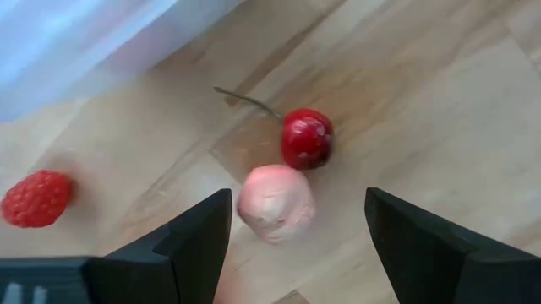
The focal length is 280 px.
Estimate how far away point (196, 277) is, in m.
0.071
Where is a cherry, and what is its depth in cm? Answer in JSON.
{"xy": [306, 139], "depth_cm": 9.8}
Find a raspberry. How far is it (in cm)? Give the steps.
Pixel: (36, 198)
Endpoints: (23, 180), (54, 221)
Size in the image = sqrt((54 - 23)^2 + (221 - 180)^2) = 51 px
True size: about 2.3 cm
Distance = focal length * true size / size in the image = 280 * 2.3 / 51 = 12.6 cm
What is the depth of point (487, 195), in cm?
11.7
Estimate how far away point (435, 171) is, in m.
0.116
